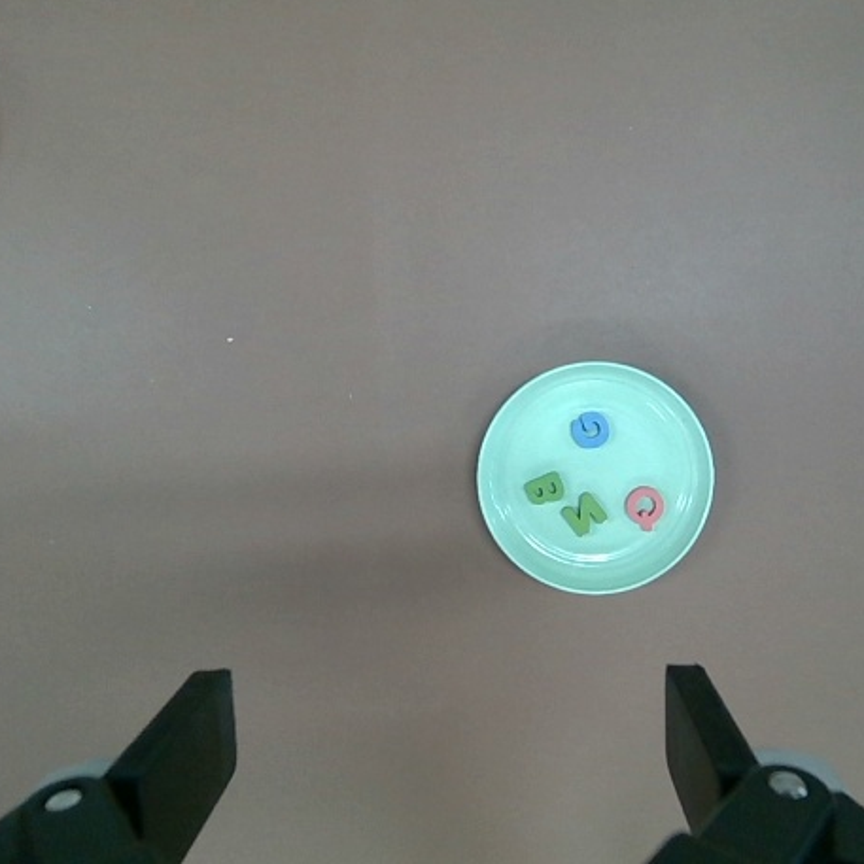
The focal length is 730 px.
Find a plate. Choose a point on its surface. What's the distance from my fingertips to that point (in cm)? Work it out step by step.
Where the fingertips would meet: at (449, 679), depth: about 16.4 cm
Plate: at (596, 475), depth: about 63.6 cm
Ahead = object depth - fingertip depth = 63.6 - 16.4 = 47.2 cm
Right of the fingertips: about 9.6 cm
Down from the fingertips: about -0.6 cm
Straight-line distance = sqrt(ahead^2 + right^2 + down^2) = sqrt(47.2^2 + 9.6^2 + (-0.6)^2) = 48.2 cm
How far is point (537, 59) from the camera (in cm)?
61.2
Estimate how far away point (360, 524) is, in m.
0.655
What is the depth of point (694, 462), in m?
0.622
